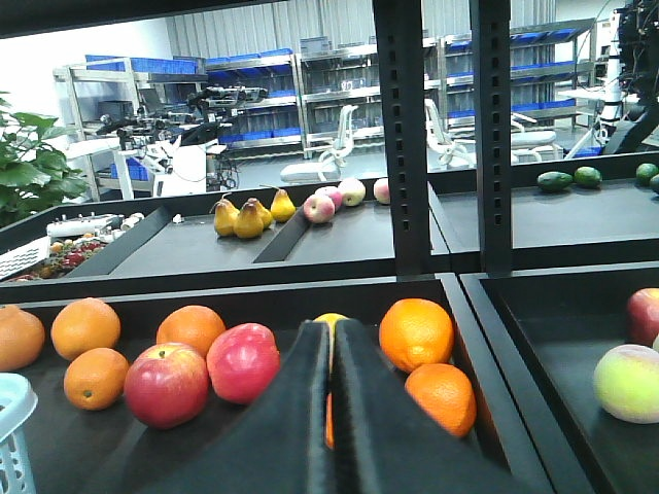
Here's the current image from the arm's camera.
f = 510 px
**What distance separates the spot at (141, 418) from the spot at (67, 243)? [cm] Just the number.**
96.6

**Check: the spot at (73, 246) nearer than 50 centimetres to camera?**
No.

**What depth does the camera see the spot at (320, 364) at? [cm] Just the number.**
9.5

**What's the distance between the spot at (73, 246) and the spot at (320, 364)? [cm] Just the number.**
134.0

